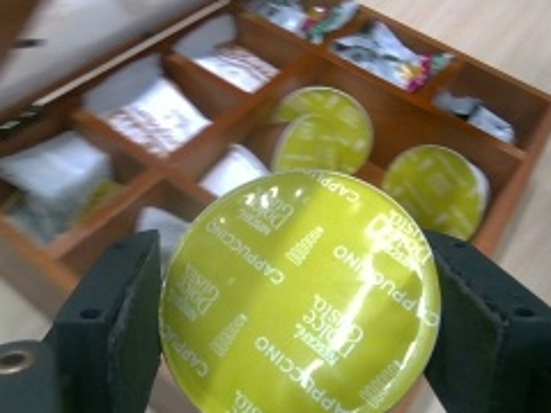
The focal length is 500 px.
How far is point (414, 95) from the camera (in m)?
0.264
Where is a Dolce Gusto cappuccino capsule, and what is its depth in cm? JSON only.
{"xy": [299, 310], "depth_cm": 8.0}
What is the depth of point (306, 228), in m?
0.085
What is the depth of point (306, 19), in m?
0.305
